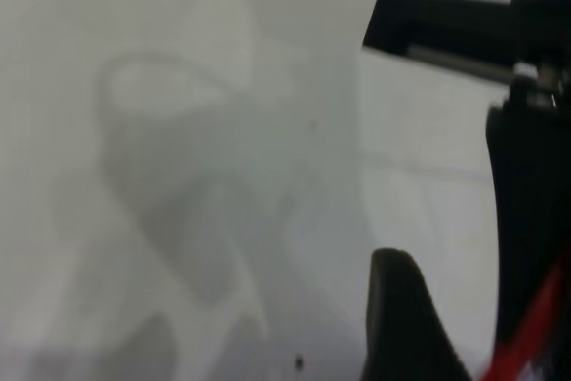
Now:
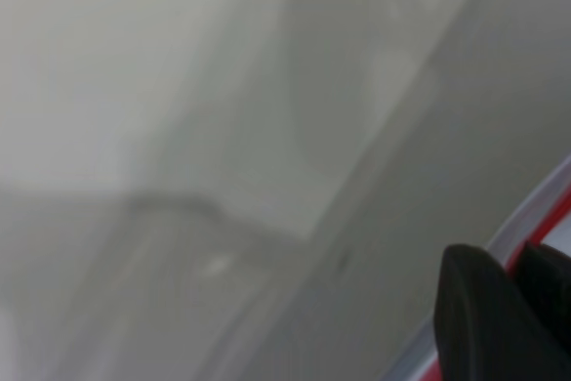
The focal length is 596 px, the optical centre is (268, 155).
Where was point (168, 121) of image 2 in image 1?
out of view
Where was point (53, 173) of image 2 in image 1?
out of view
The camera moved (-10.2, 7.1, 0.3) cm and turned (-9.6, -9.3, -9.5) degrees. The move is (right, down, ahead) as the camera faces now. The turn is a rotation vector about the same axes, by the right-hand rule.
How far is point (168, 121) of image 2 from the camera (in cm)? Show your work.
Match in image 1: out of view, so can't triangulate
Depth ≈ 19.3 cm
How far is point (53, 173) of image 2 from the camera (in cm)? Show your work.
Match in image 1: out of view, so can't triangulate
Depth ≈ 18.3 cm
